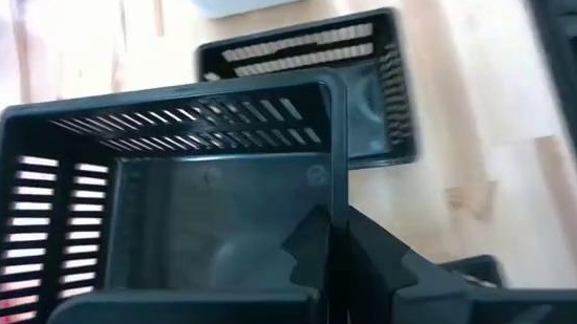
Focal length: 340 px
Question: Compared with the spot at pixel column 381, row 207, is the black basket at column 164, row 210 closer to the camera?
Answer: Yes

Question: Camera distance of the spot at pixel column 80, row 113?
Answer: 0.139 m

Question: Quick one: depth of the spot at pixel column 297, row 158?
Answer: 0.158 m

